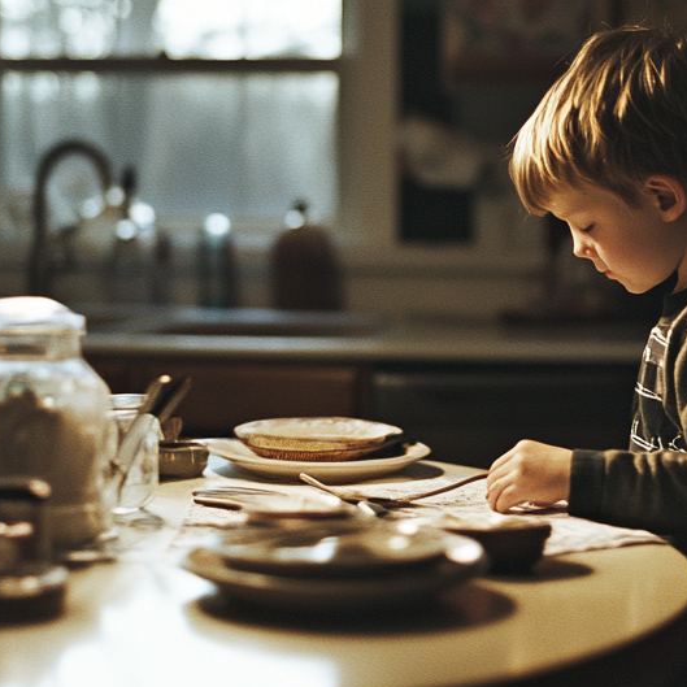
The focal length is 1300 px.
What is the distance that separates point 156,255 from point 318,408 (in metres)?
0.92

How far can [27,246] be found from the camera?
3.49 meters

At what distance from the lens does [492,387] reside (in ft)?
8.39

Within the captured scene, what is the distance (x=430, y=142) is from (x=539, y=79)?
1.33 ft

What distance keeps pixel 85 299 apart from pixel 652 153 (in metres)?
2.43

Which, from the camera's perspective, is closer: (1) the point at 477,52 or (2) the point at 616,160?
(2) the point at 616,160

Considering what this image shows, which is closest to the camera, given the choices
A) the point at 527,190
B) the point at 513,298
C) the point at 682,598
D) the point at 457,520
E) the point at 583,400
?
the point at 682,598

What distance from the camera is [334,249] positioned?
333 cm

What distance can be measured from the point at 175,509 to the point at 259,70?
2.35 metres

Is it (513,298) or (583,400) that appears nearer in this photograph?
(583,400)

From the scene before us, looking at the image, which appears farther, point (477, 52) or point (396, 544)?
point (477, 52)

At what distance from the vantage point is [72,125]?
139 inches

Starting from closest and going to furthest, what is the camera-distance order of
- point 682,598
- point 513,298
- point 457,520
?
point 682,598
point 457,520
point 513,298

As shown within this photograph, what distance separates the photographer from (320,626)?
875 millimetres

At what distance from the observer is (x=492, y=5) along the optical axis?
9.52ft

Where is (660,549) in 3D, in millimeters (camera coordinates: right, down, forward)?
(265, 173, 1081)

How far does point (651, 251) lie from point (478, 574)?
48cm

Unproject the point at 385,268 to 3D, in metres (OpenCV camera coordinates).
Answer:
(0.11, -0.19, 3.34)

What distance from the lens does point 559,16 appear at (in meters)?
2.87

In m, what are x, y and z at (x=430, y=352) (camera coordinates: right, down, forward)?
(0.17, 0.02, 2.60)

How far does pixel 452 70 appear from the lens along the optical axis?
296cm

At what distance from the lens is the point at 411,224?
336 centimetres

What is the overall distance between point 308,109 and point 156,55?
424mm
